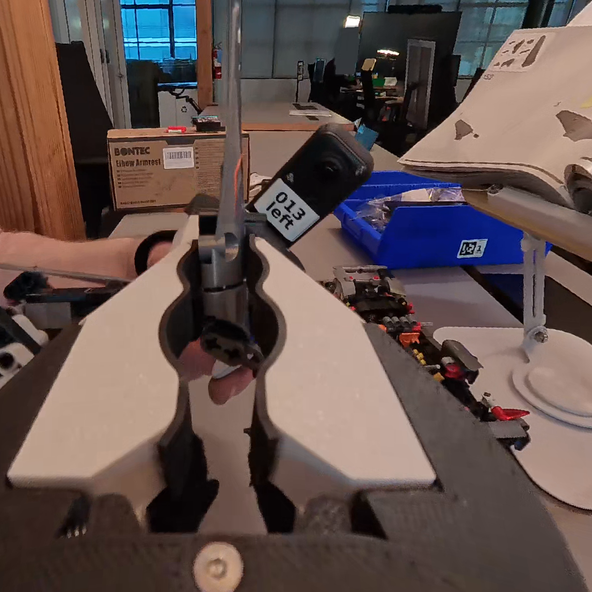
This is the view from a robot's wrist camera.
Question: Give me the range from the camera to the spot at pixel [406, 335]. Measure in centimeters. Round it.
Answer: About 45 centimeters from the camera.

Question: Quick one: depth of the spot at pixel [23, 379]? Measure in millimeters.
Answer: Close to 71 millimeters.

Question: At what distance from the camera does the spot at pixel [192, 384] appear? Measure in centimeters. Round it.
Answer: Close to 40 centimeters.

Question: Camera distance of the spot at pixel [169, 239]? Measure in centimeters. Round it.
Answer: That's 30 centimeters.

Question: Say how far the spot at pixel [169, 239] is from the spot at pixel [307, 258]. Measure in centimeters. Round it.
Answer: Approximately 40 centimeters.

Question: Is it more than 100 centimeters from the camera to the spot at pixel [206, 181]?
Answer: no

